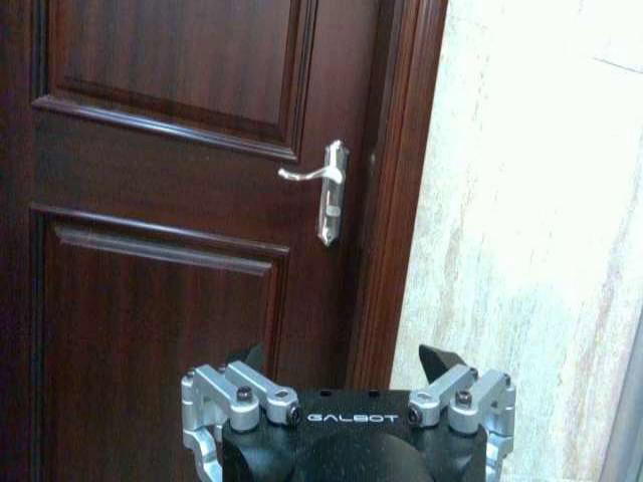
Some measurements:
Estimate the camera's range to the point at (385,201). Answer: Roughly 53.7cm.
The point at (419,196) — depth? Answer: Roughly 56.1cm.
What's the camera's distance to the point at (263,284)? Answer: Roughly 64.9cm.
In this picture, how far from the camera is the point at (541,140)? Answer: Roughly 57.7cm.
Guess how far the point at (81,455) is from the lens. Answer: Roughly 66.0cm.
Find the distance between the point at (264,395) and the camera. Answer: Roughly 14.7cm.
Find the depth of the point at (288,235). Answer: Roughly 64.0cm.
